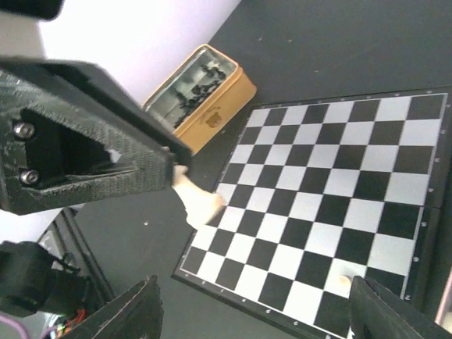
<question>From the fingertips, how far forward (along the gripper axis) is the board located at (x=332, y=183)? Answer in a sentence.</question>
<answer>For the fingertips to be even with the board located at (x=332, y=183), the arm must advance 22.6 centimeters.</answer>
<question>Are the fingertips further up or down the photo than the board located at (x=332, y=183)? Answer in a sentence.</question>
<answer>The fingertips are further down in the photo.</answer>
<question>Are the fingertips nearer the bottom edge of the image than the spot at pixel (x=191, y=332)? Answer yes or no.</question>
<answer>No.</answer>
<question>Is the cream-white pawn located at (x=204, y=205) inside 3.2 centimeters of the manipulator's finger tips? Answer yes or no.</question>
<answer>No</answer>
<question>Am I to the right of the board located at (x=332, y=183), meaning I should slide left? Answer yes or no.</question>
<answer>No</answer>
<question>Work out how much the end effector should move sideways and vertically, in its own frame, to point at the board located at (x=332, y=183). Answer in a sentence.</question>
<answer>In gripper coordinates, pointing the fingers straight at the board located at (x=332, y=183) calls for a shift of 8.4 centimeters to the right and 6.6 centimeters down.</answer>
